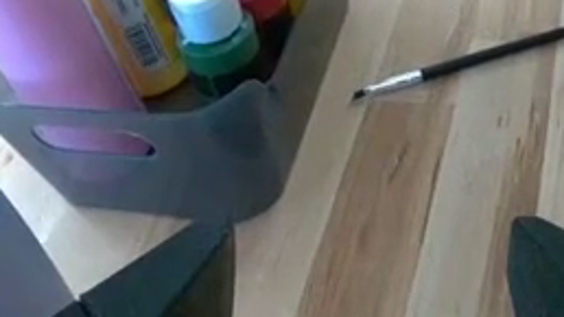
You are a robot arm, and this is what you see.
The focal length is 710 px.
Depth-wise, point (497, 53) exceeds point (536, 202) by 5.8 cm.
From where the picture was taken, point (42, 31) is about 29.1 cm away.
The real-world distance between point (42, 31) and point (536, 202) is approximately 21.8 cm.
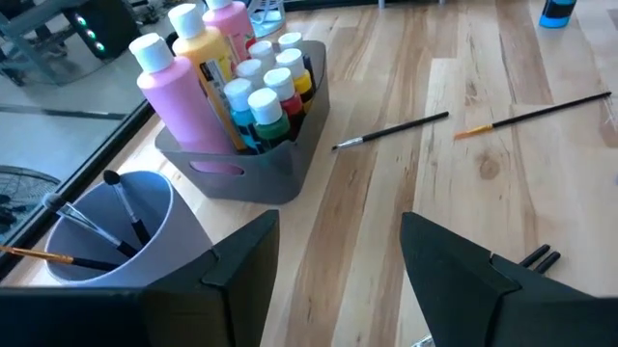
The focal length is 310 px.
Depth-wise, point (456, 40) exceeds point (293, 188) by 14.7 cm.
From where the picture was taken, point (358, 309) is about 24.1 cm away.
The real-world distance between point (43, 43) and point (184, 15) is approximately 354.2 cm.
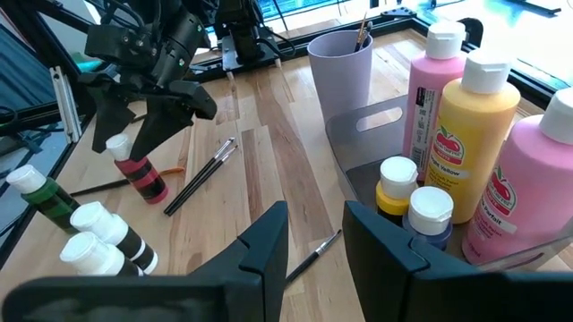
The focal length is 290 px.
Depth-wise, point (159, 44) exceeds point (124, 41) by 4.9 cm.
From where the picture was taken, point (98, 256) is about 23.1 cm away.
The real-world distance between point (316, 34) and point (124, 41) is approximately 47.7 cm.
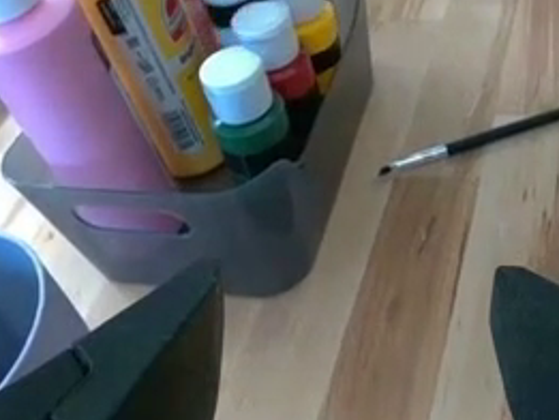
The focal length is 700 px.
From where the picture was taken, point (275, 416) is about 29.0 cm away.
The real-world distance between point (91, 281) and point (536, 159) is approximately 23.8 cm.
